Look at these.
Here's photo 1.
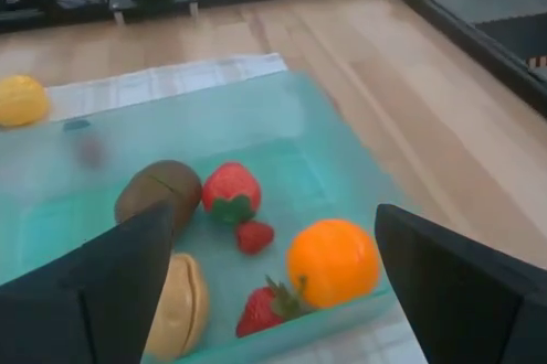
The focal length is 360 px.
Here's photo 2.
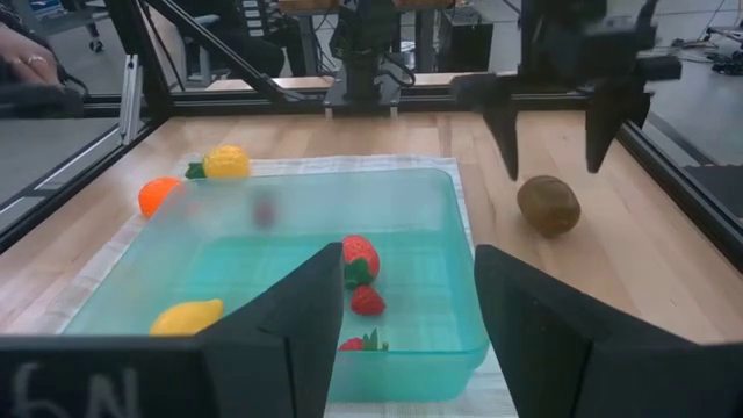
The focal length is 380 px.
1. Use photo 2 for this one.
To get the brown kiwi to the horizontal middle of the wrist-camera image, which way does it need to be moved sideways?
Left.
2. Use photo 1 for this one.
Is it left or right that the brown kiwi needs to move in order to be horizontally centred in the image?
Right.
